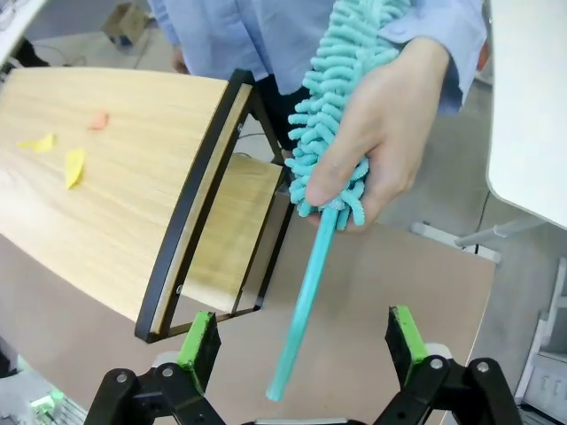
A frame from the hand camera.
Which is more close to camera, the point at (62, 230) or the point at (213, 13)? point at (62, 230)
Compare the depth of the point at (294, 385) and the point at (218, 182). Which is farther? point at (294, 385)
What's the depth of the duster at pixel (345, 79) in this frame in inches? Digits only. 8
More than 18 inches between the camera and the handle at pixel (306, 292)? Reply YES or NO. NO
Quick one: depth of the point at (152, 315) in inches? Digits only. 7
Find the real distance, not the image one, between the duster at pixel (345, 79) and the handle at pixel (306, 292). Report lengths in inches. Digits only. 6
